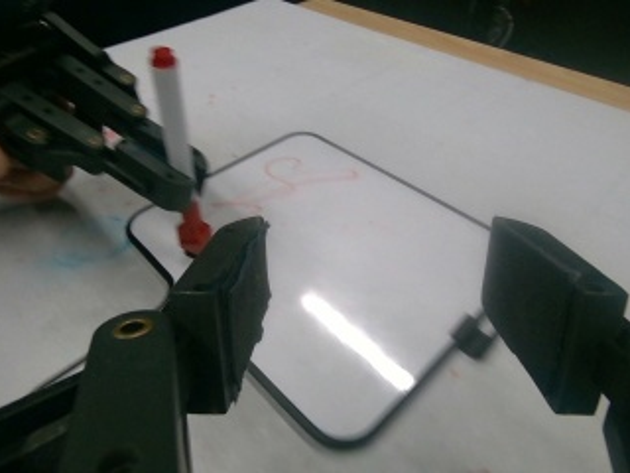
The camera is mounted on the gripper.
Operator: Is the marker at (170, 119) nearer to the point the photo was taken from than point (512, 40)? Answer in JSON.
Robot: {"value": true}
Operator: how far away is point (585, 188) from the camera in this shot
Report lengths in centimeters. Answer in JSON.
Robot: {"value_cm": 28.5}
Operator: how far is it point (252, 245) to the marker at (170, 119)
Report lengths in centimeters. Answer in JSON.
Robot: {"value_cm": 12.3}
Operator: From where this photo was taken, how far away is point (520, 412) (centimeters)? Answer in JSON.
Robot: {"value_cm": 17.9}
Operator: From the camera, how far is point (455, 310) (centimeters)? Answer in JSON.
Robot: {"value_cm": 21.5}
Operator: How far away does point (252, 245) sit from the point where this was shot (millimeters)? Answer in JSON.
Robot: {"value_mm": 91}
